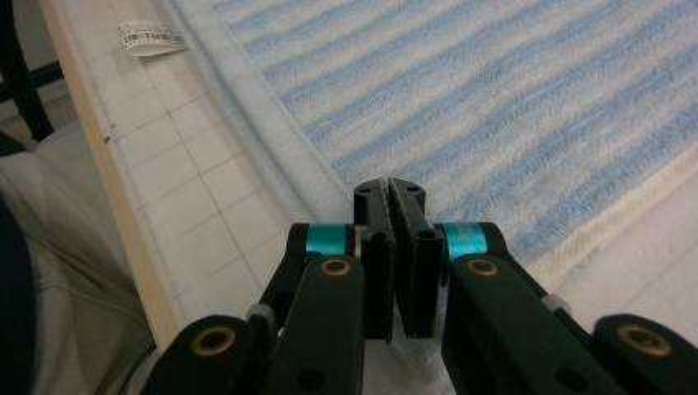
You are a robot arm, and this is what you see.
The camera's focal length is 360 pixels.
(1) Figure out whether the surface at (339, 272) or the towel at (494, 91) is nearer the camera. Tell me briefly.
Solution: The surface at (339, 272), by the look of it.
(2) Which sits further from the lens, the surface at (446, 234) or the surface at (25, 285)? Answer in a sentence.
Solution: That would be the surface at (25, 285).
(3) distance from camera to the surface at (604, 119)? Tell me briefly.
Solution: 13.3 cm or so.
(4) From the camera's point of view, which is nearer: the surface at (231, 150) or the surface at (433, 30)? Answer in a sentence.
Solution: The surface at (231, 150) is in front.
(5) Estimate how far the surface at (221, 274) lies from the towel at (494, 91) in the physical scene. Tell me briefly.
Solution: About 12.4 cm apart.
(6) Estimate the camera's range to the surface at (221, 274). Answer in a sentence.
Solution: I'd say 11.5 cm.
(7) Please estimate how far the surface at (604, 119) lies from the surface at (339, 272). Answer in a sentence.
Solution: I get 12.6 cm.
